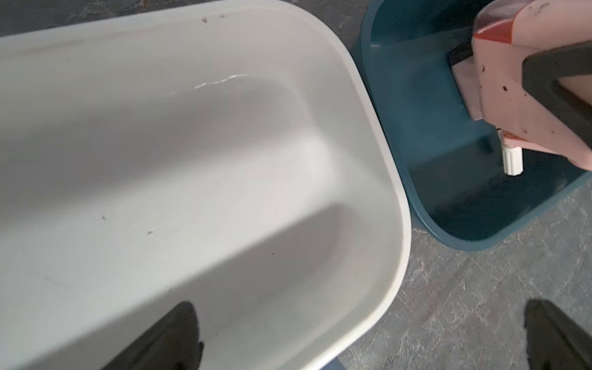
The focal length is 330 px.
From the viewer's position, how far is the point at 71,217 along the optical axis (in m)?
0.20

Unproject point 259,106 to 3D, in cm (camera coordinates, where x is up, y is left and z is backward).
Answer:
(4.9, 2.2, -22.0)

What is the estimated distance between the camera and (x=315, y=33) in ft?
0.55

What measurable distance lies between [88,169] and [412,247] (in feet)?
0.69

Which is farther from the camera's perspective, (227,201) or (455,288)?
(455,288)

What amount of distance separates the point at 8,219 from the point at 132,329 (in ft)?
0.25

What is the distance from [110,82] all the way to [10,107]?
0.130ft

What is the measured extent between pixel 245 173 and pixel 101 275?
8.5cm

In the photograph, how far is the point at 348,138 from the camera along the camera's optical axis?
197 mm

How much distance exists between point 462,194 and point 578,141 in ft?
0.43

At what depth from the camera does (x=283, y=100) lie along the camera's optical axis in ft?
0.74

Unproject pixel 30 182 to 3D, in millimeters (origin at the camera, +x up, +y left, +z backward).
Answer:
(3, 127, -191)

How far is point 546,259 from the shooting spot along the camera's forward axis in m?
0.28

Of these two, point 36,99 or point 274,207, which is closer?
point 36,99

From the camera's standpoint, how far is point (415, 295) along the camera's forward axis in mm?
247

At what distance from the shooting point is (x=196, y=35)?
0.539 feet

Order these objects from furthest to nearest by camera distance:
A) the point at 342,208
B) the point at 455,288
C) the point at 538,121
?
the point at 455,288
the point at 342,208
the point at 538,121

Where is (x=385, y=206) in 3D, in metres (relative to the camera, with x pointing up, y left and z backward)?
(-0.011, -0.052, -0.185)

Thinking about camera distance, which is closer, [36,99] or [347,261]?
[36,99]

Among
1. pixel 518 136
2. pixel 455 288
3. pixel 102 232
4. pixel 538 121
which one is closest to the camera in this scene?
pixel 538 121

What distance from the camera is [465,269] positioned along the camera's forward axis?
0.852ft

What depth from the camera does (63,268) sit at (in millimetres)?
194

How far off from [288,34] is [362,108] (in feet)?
0.18
